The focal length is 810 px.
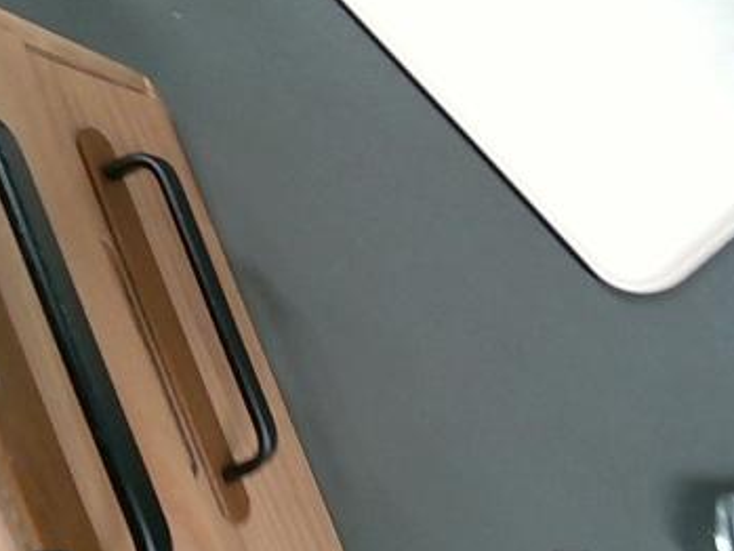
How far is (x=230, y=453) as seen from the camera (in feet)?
1.352

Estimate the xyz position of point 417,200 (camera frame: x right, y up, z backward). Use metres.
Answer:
(0.031, 0.046, -0.508)

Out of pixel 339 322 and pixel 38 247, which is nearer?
pixel 38 247

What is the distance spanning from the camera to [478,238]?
50.3 centimetres

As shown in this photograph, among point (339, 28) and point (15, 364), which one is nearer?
point (15, 364)

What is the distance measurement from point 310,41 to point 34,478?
1.119 ft

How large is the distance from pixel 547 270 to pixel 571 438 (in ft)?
0.345

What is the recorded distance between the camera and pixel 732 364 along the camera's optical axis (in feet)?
1.574

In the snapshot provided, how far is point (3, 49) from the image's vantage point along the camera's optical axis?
0.354 metres

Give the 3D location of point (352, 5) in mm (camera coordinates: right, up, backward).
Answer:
(-9, 167, -502)

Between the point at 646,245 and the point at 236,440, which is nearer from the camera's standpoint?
the point at 236,440

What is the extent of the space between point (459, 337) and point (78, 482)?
0.285m

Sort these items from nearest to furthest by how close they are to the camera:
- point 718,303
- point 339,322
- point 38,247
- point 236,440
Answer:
point 38,247, point 236,440, point 718,303, point 339,322

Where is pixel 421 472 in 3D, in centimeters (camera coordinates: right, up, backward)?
(3.5, -12.6, -51.8)

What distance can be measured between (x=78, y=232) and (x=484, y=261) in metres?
0.249

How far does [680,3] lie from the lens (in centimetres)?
47.1

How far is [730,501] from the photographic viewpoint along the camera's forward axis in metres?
0.463

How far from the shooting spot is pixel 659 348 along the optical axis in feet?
1.599

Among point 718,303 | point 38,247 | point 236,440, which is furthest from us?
point 718,303

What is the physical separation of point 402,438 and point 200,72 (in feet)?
0.885

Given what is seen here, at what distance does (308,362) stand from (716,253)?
258 mm

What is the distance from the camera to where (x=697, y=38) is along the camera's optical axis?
47.1cm

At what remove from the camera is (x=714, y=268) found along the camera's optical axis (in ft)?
1.571
